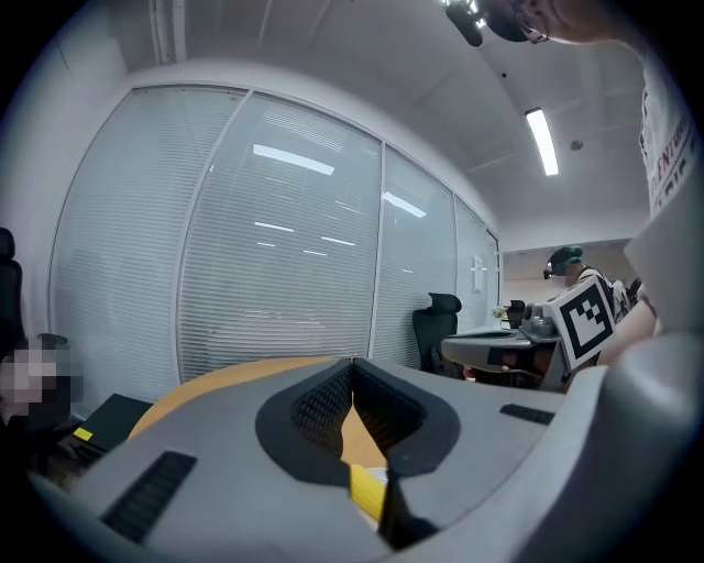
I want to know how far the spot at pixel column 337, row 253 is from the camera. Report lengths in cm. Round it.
95
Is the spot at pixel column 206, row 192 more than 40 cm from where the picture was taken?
Yes
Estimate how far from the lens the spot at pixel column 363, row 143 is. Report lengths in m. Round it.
1.08
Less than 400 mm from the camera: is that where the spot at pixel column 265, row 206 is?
No
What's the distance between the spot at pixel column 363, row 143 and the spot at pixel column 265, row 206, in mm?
922
